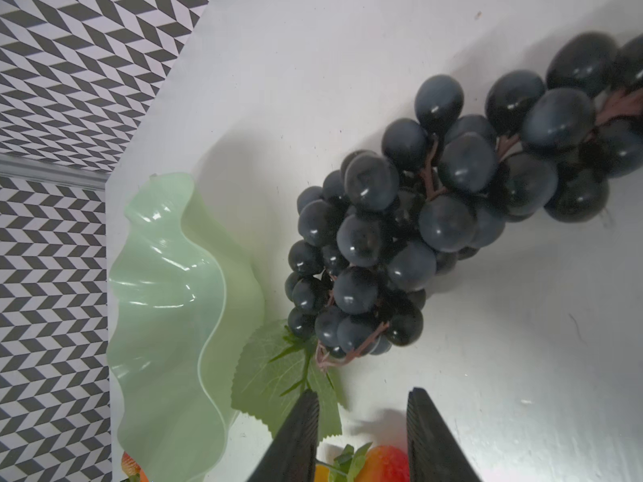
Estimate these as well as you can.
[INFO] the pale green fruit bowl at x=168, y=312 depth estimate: 11.2 inches
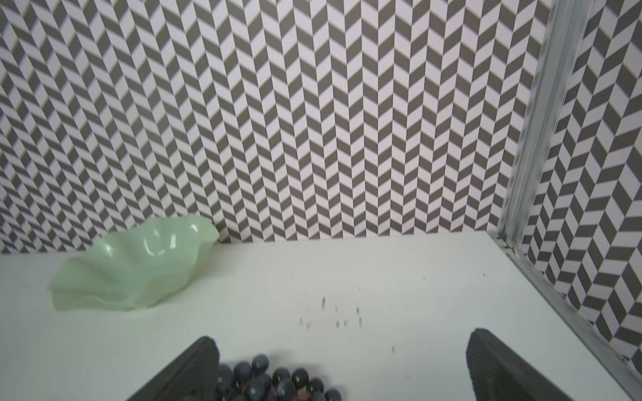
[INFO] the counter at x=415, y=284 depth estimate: 15.2 inches
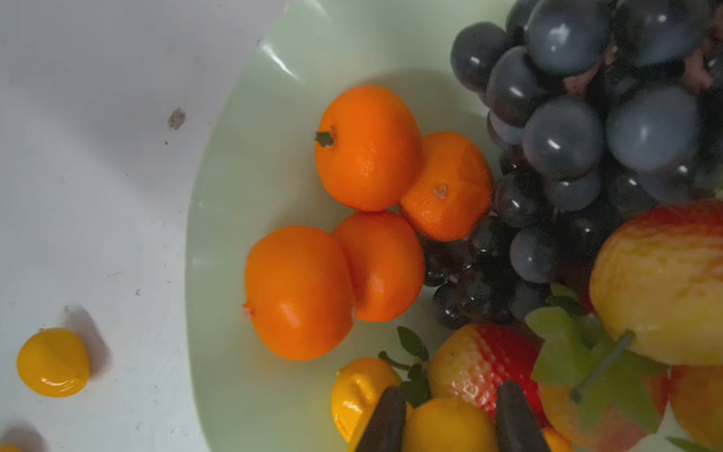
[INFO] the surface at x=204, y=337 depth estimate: 5.6 inches
